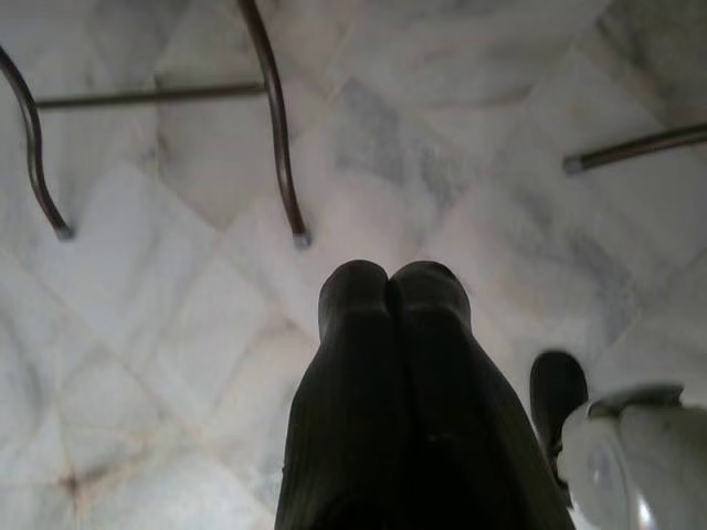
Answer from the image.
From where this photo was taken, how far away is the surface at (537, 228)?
About 625 mm from the camera.
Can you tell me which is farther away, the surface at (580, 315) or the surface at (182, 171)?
The surface at (182, 171).
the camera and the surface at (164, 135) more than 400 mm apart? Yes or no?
yes
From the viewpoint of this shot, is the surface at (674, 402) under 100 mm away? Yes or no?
no
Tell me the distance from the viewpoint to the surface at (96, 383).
The surface at (96, 383) sits about 773 mm away.
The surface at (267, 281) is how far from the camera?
710 mm.
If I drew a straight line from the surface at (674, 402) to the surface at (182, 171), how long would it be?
Looks like 746 mm.
